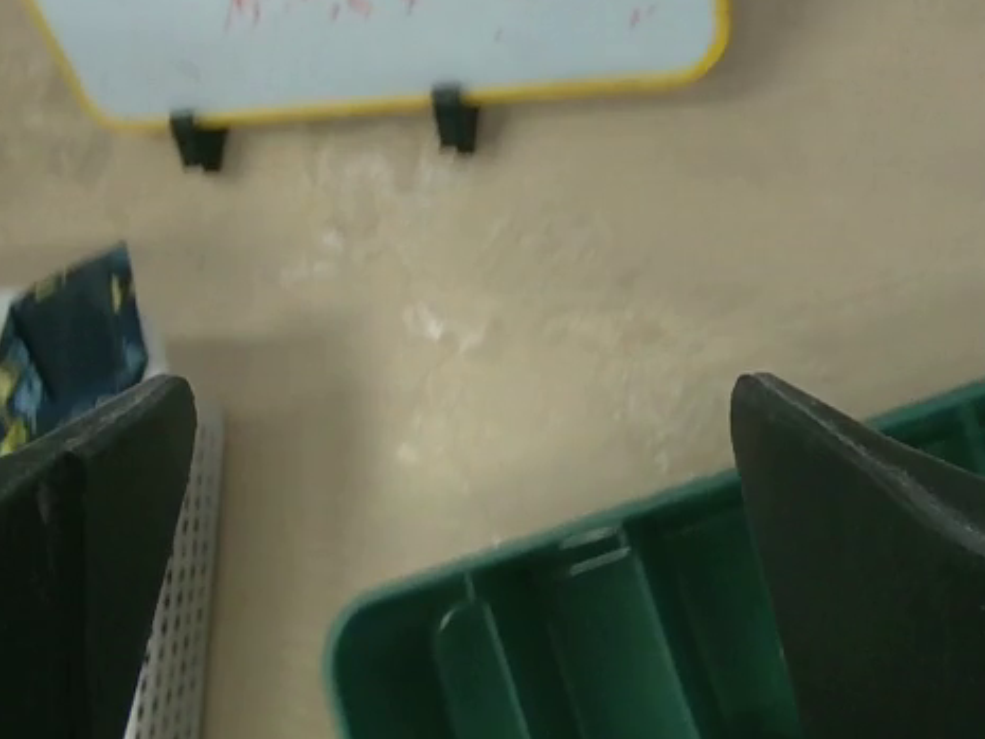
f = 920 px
how far forward must the claw go to be level with the green compartment tray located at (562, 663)
Report lengths in meters. A rough figure will do. Digits only.

0.04

left or right to line up w/ the green compartment tray?

right

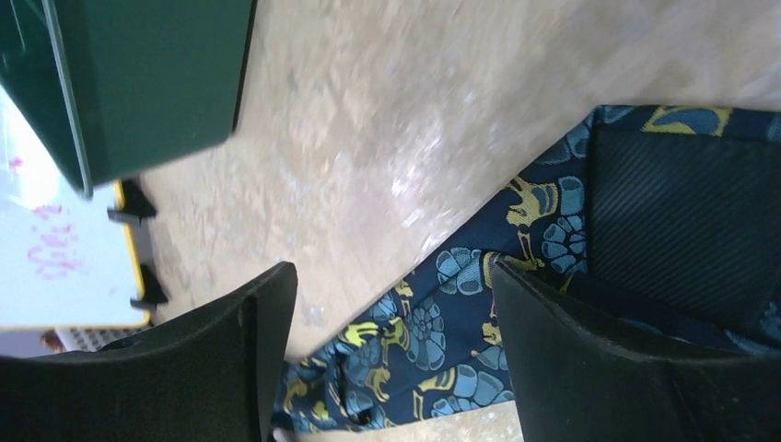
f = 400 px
how far forward must the claw go to be level with the green divided tray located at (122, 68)
Report lengths in meters. A rough figure will do. Digits only.

0.07

left or right to line up w/ the green divided tray?

left

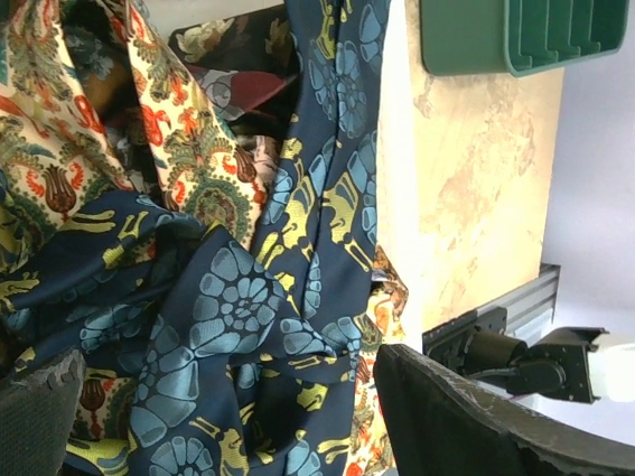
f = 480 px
how far forward must the claw go to be level with the green divided tray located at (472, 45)
Report lengths in meters. A rough figure will do. Digits only.

0.34

left or right to line up w/ the green divided tray?

right

